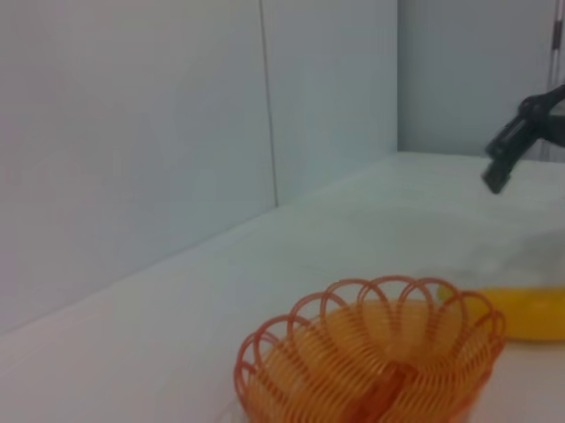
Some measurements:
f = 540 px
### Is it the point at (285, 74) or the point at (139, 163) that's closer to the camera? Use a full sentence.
Depth-wise, of the point at (285, 74) and the point at (139, 163), the nearer is the point at (139, 163).

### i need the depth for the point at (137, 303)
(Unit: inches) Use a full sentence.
Along the camera's viewing axis, the point at (137, 303) is 18.4 in out.

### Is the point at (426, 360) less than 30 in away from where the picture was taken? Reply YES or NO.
YES

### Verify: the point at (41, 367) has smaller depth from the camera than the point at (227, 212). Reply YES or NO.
YES

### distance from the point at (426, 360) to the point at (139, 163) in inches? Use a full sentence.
The distance from the point at (426, 360) to the point at (139, 163) is 12.3 in.

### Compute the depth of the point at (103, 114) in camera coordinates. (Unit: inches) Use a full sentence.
Seen from the camera, the point at (103, 114) lies at a depth of 18.4 in.

